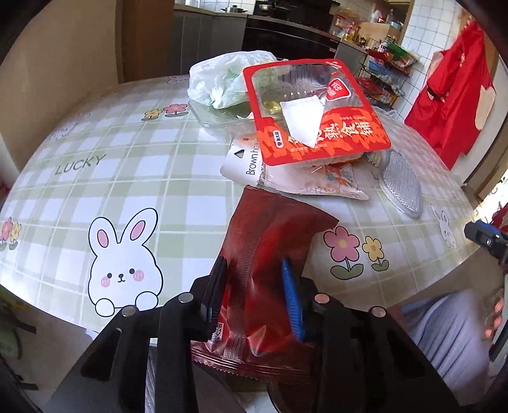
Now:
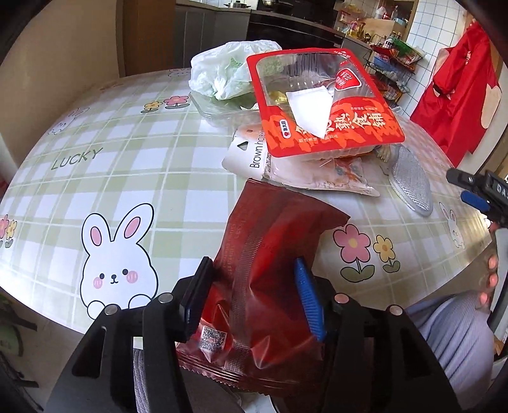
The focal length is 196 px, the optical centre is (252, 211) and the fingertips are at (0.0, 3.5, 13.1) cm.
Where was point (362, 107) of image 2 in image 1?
[351, 116]
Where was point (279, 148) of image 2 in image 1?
[273, 157]
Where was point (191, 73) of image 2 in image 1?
[190, 82]
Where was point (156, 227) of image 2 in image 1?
[160, 230]
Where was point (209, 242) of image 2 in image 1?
[209, 243]
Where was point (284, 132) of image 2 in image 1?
[277, 142]
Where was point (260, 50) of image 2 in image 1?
[255, 61]
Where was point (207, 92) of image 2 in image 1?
[205, 101]
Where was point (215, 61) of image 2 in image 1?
[212, 72]
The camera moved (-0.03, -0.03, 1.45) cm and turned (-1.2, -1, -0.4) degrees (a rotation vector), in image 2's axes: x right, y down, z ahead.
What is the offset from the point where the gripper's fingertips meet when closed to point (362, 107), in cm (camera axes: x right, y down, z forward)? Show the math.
In image 1: (351, 116)
Lens distortion: too large to triangulate
Depth ≈ 13.6 cm
Right of the camera ≈ 9.8 cm
Down from the camera ≈ -9.3 cm
From the fingertips = (right, down, depth) - fingertips = (9.8, -9.3, 13.6) - (0.0, 3.5, 13.1) = (9.8, -12.8, 0.5) cm
Between the fingers? no
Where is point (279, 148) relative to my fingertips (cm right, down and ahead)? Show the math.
In image 1: (273, 157)
Lens distortion: small
Corrected for the turn = (273, 157) rotated by (1.2, 1, 0.4) degrees = (277, 153)
Disparity in y = 153 - 148 = 5 px, too small to triangulate
Depth ≈ 14.1 cm
Right of the camera ≈ 2.0 cm
Down from the camera ≈ -4.7 cm
From the fingertips = (right, down, depth) - fingertips = (2.0, -4.7, 14.1) - (0.0, 3.5, 13.1) = (2.0, -8.2, 1.0) cm
Between the fingers? no
